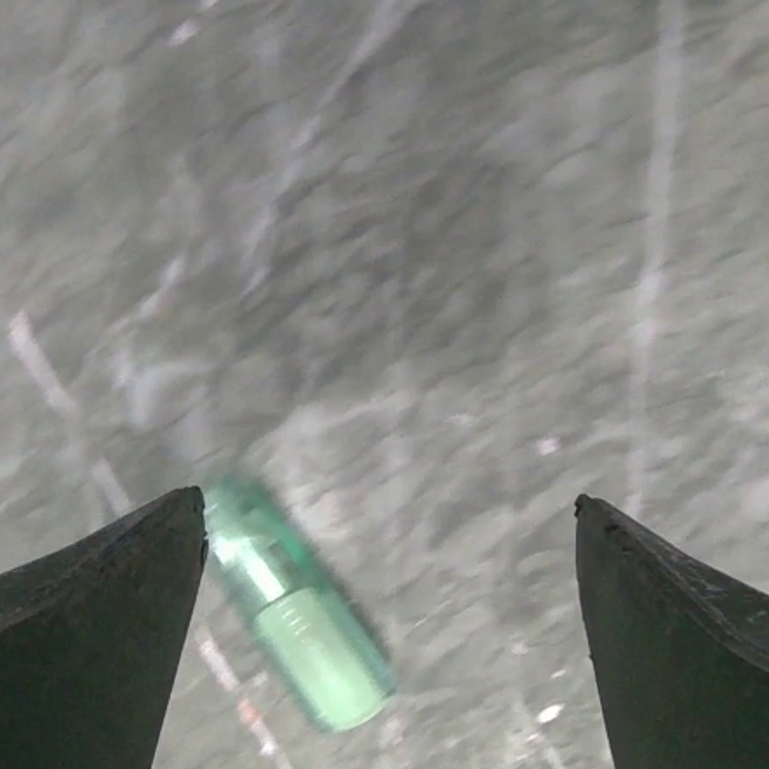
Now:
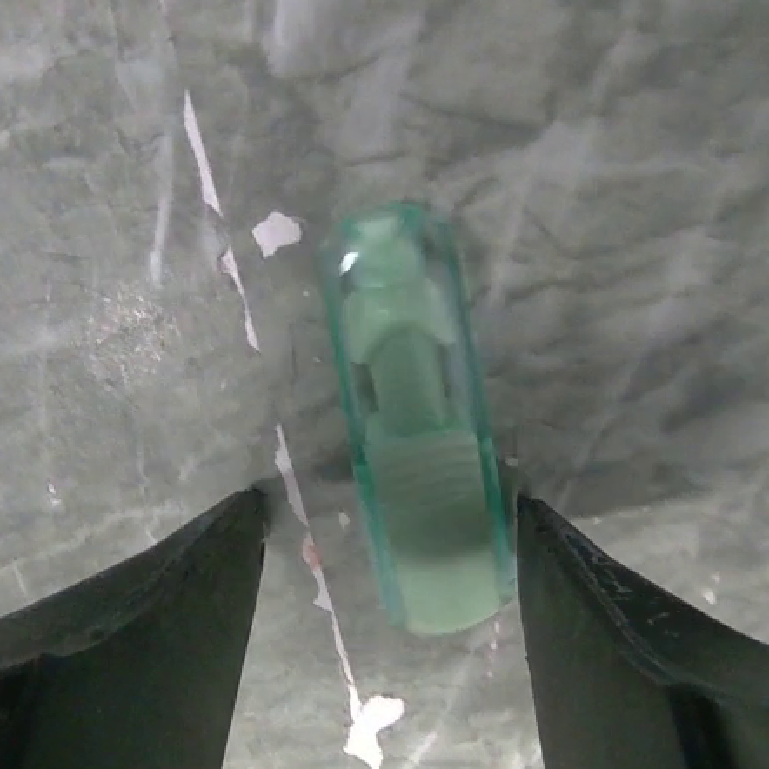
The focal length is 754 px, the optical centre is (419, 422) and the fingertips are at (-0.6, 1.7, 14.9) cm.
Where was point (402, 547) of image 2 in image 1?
[295, 675]
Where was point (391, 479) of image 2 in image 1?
[273, 632]
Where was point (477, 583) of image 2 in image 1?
[360, 677]
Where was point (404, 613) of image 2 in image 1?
[324, 719]
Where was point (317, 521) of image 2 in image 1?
[245, 685]
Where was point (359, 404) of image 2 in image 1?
[241, 595]
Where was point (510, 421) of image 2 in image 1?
[338, 577]
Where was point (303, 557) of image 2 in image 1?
[244, 717]
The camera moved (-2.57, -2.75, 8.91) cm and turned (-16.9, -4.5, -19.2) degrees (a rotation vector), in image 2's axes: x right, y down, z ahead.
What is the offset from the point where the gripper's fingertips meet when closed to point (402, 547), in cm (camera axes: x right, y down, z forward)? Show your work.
In image 1: (295, 675)
Lens distortion: small
Without the rotation = (295, 675) rotated by (16.9, 4.5, 19.2) degrees = (323, 405)
Disparity in y = 405 − 547 = -142 px
Pixels from centre = 405 − 422 = -17 px
Depth = (focal length × move down − pixels from centre × move ahead) ÷ disparity = (754 × (-2.75) − (-17) × 8.91) ÷ (-142) = (-2073.5 − (-151.47)) ÷ (-142) = -1922.03 ÷ (-142) = 13.5 cm
Right of the camera = (x − centre x) × depth ÷ focal length = (402 − 419) × 13.5 ÷ 754 = -0.3 cm
Down from the camera = (y − centre y) × depth ÷ focal length = (547 − 422) × 13.5 ÷ 754 = 2.2 cm
From the fingertips = (right, down, depth) − fingertips = (-0.3, 2.2, 13.5) − (-0.6, 1.7, 14.9) = (0.3, 0.5, -1.4) cm
If I closed now, would that point be between the fingertips? yes
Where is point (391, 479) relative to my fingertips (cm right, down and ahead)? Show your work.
In image 1: (273, 632)
Lens distortion: small
Without the rotation = (273, 632) rotated by (16.9, 4.5, 19.2) degrees = (314, 360)
Disparity in y = 360 − 479 = -119 px
Pixels from centre = 360 − 422 = -62 px
Depth = (focal length × move down − pixels from centre × move ahead) ÷ disparity = (754 × (-2.75) − (-62) × 8.91) ÷ (-119) = (-2073.5 − (-552.42)) ÷ (-119) = -1521.08 ÷ (-119) = 12.8 cm
Right of the camera = (x − centre x) × depth ÷ focal length = (391 − 419) × 12.8 ÷ 754 = -0.5 cm
Down from the camera = (y − centre y) × depth ÷ focal length = (479 − 422) × 12.8 ÷ 754 = 1.0 cm
From the fingertips = (right, down, depth) − fingertips = (-0.5, 1.0, 12.8) − (-0.6, 1.7, 14.9) = (0.1, -0.7, -2.1) cm
If I closed now, would that point be between the fingertips? no
